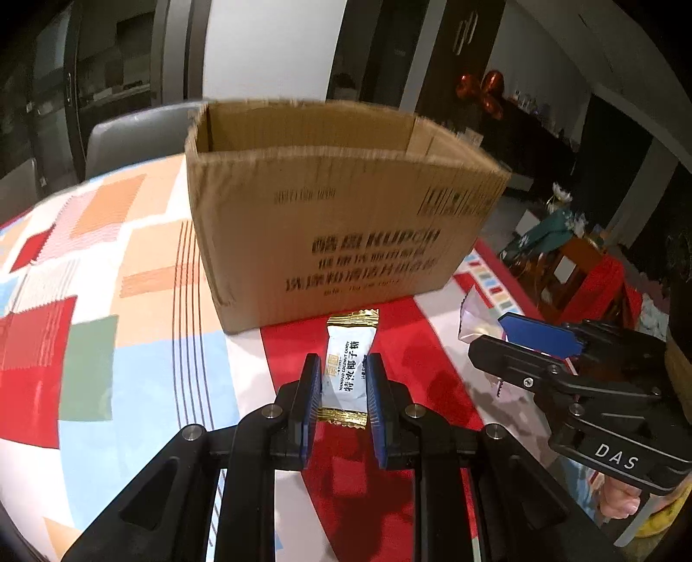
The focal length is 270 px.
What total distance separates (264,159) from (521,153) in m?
3.551

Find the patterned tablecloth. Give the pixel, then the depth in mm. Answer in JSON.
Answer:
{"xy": [130, 303], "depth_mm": 200}

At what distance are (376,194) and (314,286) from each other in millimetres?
82

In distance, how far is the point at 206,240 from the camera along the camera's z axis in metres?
0.127

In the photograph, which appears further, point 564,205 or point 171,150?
point 564,205

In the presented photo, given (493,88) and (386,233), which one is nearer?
(386,233)

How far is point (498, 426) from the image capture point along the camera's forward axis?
6.5cm

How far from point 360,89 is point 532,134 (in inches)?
87.91

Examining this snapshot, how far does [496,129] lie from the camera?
2051 mm

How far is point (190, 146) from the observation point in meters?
0.097

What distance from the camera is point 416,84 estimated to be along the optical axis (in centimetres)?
178.9

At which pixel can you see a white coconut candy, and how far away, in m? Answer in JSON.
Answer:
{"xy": [346, 368], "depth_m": 0.117}

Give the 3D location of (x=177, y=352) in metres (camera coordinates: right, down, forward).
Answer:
(-0.135, 0.048, 0.185)

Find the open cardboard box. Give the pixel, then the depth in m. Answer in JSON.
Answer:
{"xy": [329, 208], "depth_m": 0.140}

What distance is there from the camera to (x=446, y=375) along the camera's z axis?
0.218m

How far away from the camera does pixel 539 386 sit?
3.38 inches

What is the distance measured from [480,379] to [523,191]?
145.42 inches

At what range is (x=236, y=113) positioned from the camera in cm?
18.4

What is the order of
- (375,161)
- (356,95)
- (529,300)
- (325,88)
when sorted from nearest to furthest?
(375,161)
(529,300)
(325,88)
(356,95)

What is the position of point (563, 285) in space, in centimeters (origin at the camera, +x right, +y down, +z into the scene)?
(50.5, -2.0, 45.5)
